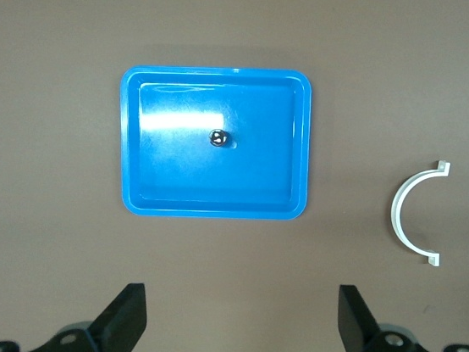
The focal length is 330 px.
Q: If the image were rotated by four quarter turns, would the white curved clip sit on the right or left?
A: Right.
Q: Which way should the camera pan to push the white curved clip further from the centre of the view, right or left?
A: Left.
